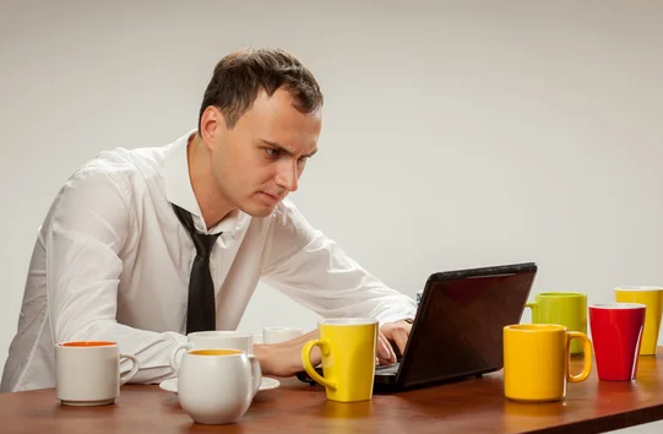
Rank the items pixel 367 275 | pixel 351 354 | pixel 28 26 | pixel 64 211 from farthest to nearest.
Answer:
pixel 28 26
pixel 367 275
pixel 64 211
pixel 351 354

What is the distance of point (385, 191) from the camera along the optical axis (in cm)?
409

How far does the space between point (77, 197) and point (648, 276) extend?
2773 mm

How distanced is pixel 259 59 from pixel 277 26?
191 centimetres

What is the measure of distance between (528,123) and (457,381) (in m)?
2.60

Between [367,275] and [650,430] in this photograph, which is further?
[650,430]

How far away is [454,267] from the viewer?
4133 mm

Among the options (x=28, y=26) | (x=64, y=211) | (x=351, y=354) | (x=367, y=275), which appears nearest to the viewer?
(x=351, y=354)

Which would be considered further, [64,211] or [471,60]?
[471,60]

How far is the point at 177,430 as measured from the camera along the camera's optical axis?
1.32 m

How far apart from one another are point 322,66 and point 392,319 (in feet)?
6.74

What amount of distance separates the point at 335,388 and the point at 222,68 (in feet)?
3.06

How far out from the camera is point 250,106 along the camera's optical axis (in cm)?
210

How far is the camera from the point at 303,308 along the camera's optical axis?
4.07 metres

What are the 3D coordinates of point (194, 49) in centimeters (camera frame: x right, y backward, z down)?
(-52, -394, -64)

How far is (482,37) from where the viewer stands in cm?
412

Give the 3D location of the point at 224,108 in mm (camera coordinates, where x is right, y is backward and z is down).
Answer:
(-223, -2174, -227)

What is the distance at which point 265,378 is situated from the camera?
5.38 ft

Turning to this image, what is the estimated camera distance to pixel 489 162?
4.13 meters

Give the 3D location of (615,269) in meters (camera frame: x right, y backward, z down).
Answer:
(1.14, -4.18, 0.21)

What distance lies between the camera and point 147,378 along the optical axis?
5.56 ft

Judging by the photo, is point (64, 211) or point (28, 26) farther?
point (28, 26)

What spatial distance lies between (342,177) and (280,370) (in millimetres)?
2419
